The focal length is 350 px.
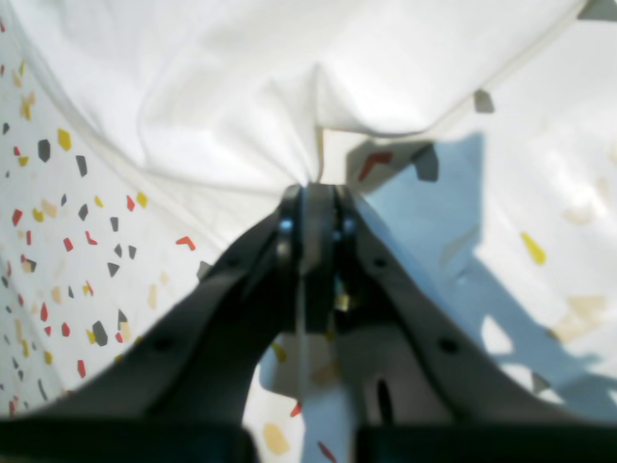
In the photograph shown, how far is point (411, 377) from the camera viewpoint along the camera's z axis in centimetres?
6.5

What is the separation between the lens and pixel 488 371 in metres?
0.059

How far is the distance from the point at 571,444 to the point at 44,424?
0.060 meters

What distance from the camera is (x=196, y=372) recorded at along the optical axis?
0.062m

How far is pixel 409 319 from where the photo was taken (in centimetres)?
7.0

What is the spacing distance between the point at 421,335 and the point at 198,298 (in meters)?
0.046

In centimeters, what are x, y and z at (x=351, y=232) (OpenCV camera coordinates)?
(1.2, 0.0, 9.7)

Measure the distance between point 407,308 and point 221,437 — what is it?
0.151ft

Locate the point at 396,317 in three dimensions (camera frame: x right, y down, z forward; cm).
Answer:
(1.8, 1.8, 7.2)

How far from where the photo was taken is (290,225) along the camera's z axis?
0.096 m

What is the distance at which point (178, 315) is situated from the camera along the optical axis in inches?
2.77

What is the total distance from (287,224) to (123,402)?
0.057 m

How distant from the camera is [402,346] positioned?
0.225 feet

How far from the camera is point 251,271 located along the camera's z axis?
0.086 metres

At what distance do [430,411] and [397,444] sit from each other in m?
0.023

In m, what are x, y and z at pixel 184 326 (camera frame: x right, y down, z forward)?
(-0.024, 0.018, 0.067)

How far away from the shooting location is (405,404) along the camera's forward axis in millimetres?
68

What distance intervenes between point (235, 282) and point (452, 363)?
4.8cm
